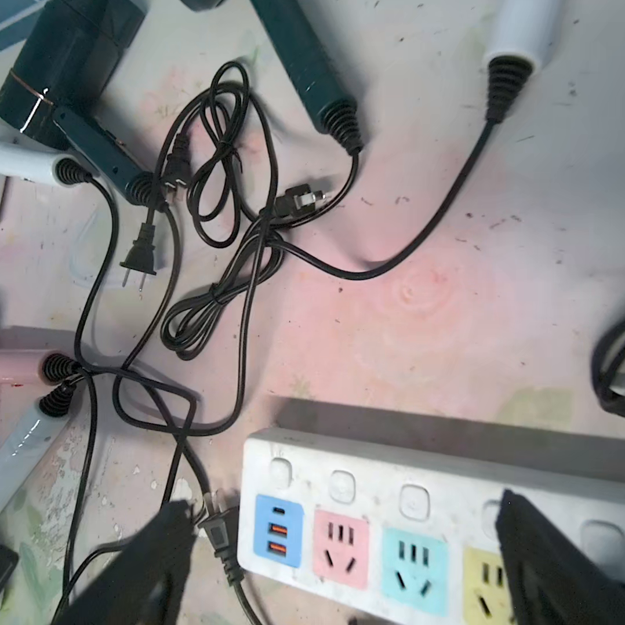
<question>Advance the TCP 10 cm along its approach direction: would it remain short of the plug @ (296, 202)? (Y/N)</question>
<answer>Y</answer>
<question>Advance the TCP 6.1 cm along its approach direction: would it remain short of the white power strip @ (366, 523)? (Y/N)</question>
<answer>Y</answer>
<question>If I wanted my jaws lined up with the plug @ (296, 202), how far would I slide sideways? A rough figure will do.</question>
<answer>Left by 1 in</answer>
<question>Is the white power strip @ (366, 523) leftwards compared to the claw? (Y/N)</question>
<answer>N</answer>
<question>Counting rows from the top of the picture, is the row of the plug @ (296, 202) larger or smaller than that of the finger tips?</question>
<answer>Smaller</answer>
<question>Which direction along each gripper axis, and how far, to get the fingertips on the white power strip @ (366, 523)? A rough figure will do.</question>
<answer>Right by 1 in, down by 5 in, forward by 3 in</answer>
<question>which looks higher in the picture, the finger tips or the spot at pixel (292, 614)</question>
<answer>The finger tips</answer>
